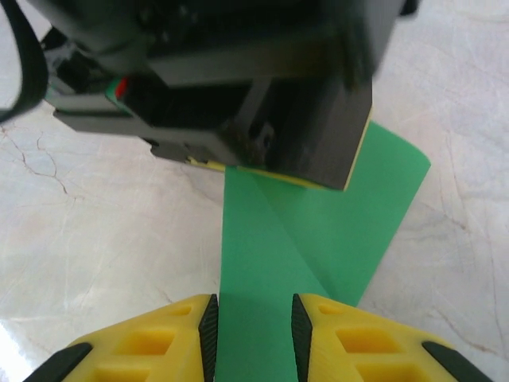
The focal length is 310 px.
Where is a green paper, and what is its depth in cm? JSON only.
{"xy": [294, 239], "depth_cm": 14.5}
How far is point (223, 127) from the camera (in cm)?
6.3
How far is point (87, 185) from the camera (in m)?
0.15
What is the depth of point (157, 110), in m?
0.07
